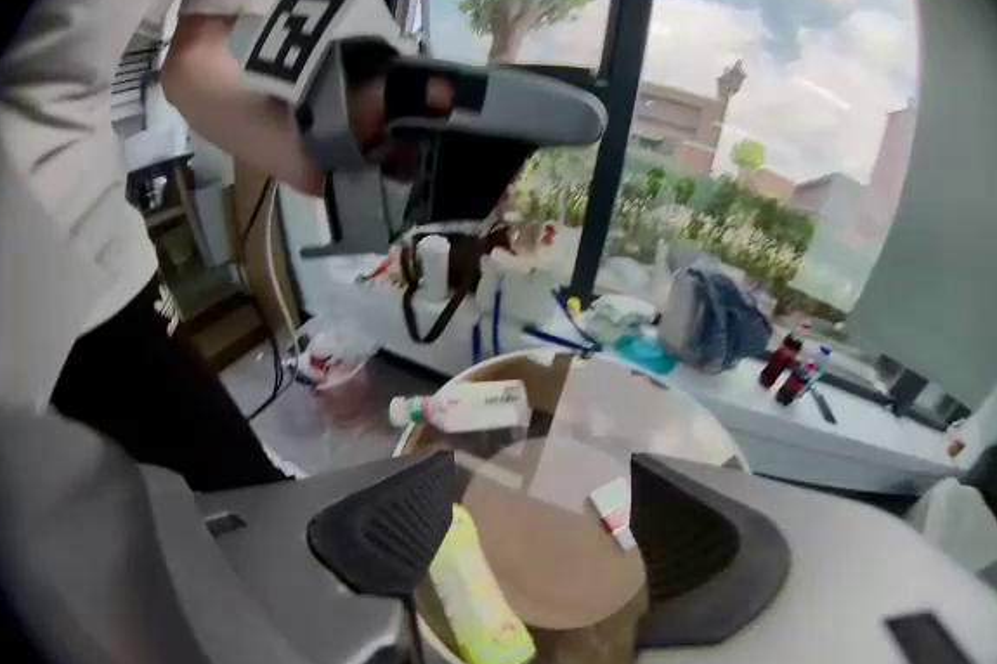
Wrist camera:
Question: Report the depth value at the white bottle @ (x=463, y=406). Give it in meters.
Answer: Around 0.387 meters.

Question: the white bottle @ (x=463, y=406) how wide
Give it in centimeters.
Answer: Approximately 7.2 centimeters.

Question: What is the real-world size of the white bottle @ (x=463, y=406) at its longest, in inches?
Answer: Maybe 8.5 inches.

